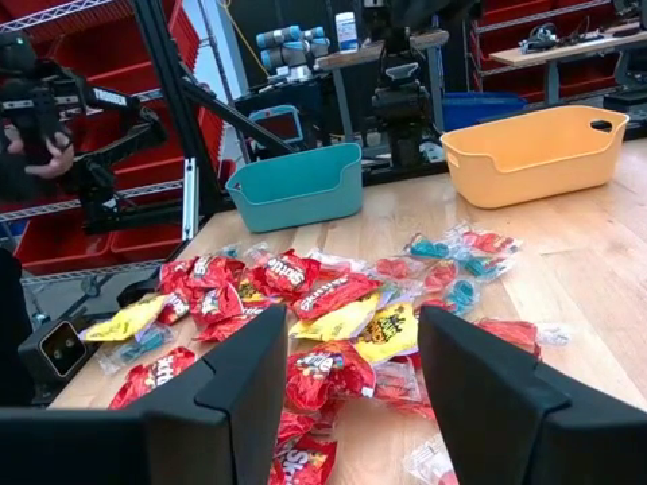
Prompt: Should the gripper go down or up in the frame to widen its gap from the red packet at (146, 376)?
Response: Up.

Prompt: Seen in this image, does the gripper lie left or right of the red packet at (146, 376)?
Response: Right.

Prompt: Is the yellow packet at (134, 317) farther left than the robot hand?
Response: Yep.

Prompt: If the gripper were moved 30 cm forward, would its fingertips pass beyond the red packet at (146, 376)?
Response: Yep.

Prompt: Would a 67 cm advance along the gripper axis leave the fingertips short of the level of the yellow packet at (134, 317)?
Response: Nope.

